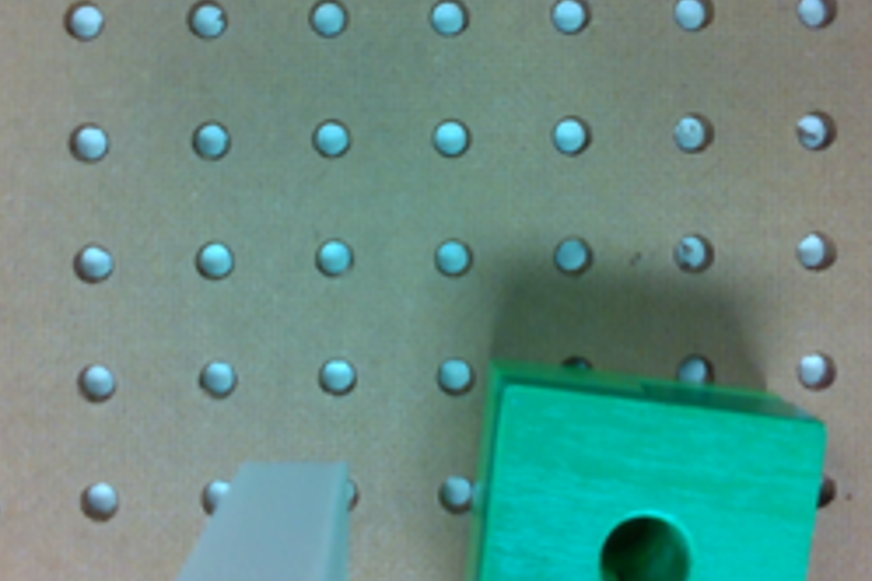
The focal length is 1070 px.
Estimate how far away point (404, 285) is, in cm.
22.6
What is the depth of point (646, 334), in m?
0.23
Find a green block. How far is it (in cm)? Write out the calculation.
Position in the image: (646, 509)
Edges: (479, 498), (809, 539)
Size in the image = √((809 - 479)² + (539 - 498)²) = 333 px
Physical size ≈ 6.0 cm
Distance = focal length · physical size / size in the image = 1070 · 6.0 / 333 = 19.3 cm
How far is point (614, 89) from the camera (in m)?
0.22
